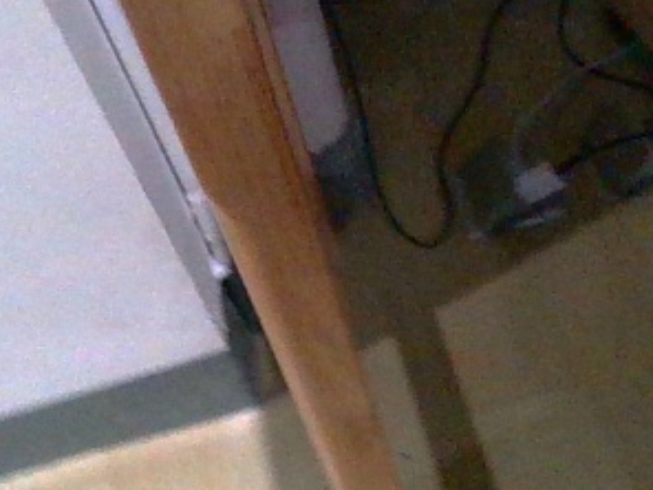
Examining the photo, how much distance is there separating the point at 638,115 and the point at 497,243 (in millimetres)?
260

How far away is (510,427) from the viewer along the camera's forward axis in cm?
86.8

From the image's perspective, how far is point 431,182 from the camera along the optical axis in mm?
1109

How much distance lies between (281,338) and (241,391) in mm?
526

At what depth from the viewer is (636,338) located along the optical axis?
904 millimetres

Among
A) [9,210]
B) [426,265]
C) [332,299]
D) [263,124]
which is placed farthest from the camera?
[426,265]

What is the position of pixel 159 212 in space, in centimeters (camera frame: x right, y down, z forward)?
(-14.1, -2.7, 73.6)

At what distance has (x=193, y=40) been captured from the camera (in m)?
0.284

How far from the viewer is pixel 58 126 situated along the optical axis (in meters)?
0.654

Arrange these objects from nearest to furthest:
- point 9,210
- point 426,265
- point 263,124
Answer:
point 263,124, point 9,210, point 426,265

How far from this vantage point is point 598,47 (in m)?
1.209

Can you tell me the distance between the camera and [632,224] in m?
1.001

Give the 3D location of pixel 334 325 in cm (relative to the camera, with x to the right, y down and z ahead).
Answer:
(0.3, 3.7, 40.8)

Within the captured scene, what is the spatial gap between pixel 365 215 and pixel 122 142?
0.468 meters

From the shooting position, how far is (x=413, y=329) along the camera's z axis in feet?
3.171

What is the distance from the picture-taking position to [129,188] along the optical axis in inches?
28.02

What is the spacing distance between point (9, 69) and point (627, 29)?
89.3cm

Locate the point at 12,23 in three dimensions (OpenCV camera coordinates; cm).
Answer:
(-21.5, -15.2, 58.7)

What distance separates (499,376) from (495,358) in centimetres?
2.2

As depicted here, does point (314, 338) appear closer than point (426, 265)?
Yes

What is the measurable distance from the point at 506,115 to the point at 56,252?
25.55 inches

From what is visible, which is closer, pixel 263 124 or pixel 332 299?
pixel 263 124
